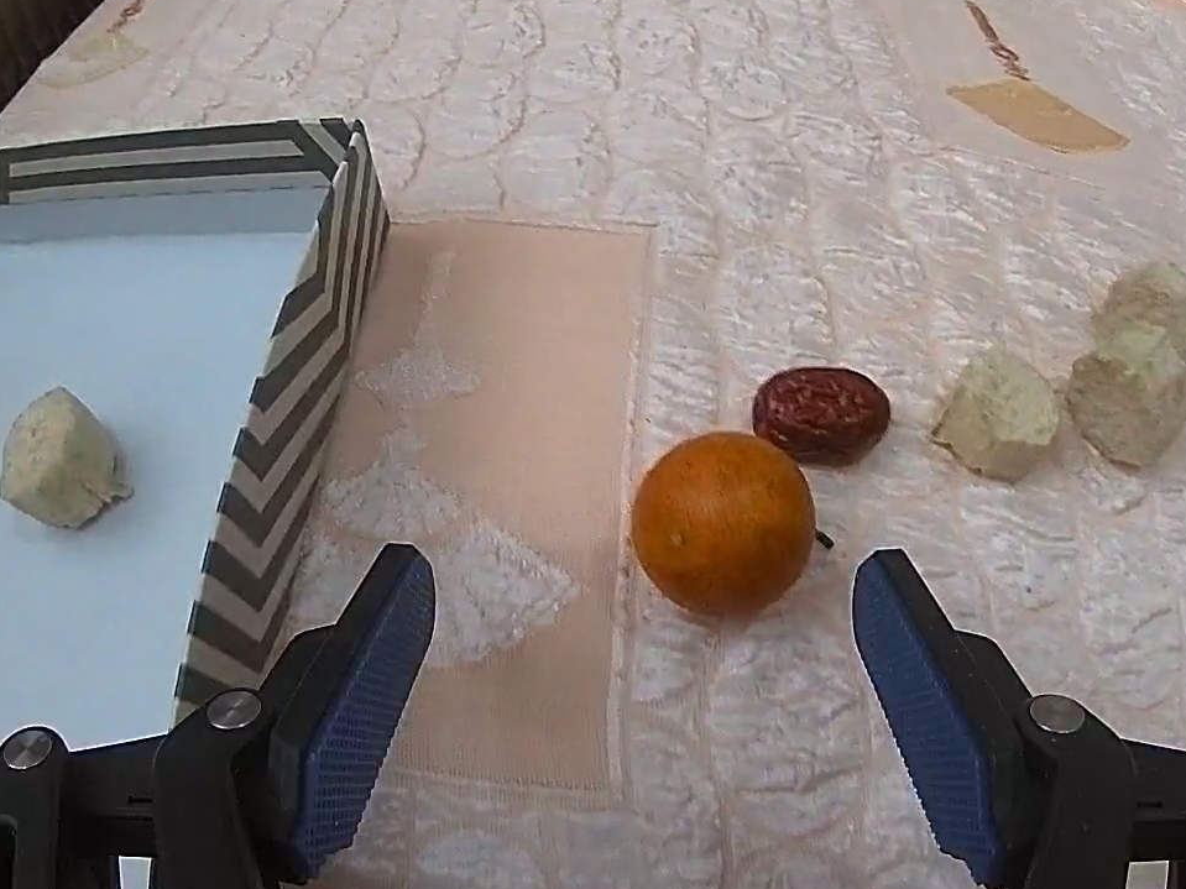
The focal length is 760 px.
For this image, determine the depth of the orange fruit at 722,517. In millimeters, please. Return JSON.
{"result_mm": 120}
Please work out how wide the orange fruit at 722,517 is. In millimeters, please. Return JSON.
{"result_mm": 31}
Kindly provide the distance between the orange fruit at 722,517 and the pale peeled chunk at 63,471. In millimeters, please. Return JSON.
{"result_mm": 138}
